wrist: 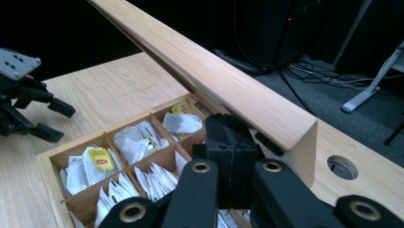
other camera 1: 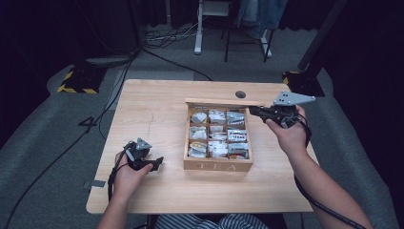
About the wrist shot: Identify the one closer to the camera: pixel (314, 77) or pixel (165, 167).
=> Pixel (165, 167).
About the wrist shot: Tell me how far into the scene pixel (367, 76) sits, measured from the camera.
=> 1.87 m.
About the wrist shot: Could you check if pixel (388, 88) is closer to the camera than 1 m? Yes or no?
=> No.
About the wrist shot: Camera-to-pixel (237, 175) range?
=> 0.08 m.
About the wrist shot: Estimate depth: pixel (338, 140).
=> 0.41 m.
